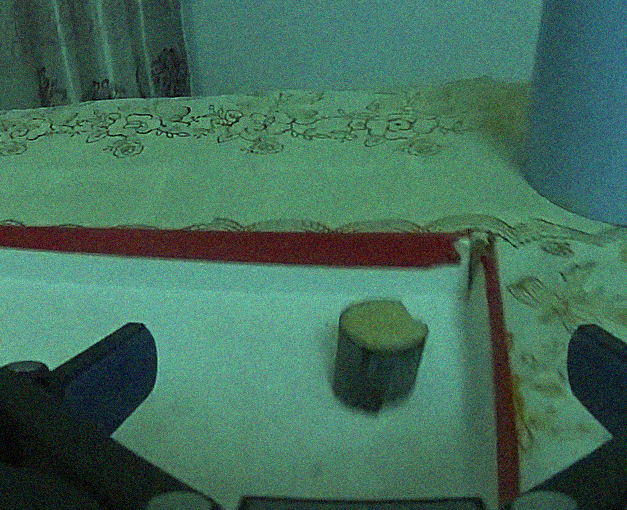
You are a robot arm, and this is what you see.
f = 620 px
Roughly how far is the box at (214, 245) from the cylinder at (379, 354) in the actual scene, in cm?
11.9 centimetres

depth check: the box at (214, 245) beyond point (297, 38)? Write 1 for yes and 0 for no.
0

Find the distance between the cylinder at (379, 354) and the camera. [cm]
23.1 centimetres

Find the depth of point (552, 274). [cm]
31.8 centimetres

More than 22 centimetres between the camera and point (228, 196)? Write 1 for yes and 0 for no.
1

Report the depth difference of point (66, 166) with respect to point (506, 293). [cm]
16.9 centimetres

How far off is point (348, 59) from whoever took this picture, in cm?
115.8 centimetres

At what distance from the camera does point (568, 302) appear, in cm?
29.6 centimetres

